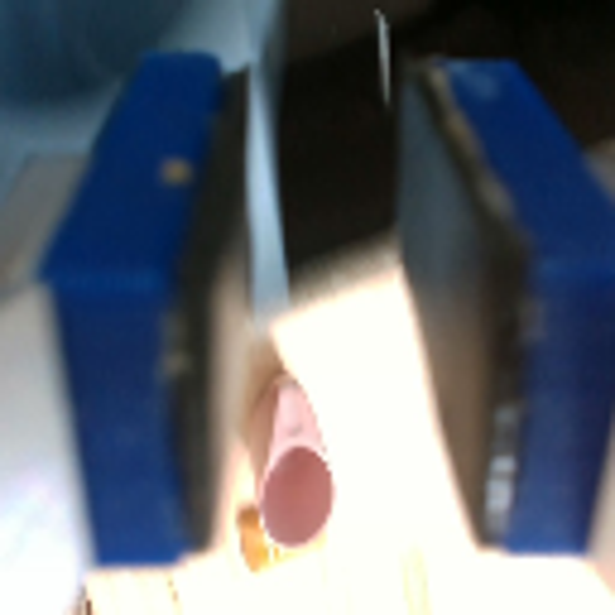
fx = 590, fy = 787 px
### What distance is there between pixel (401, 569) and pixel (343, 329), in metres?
~0.263 metres

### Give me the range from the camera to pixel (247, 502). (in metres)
It's 0.670 metres away.

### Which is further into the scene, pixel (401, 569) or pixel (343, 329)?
pixel (401, 569)

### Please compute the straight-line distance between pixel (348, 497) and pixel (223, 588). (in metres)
I get 0.169 metres.

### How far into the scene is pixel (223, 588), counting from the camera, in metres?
Its depth is about 0.708 metres.

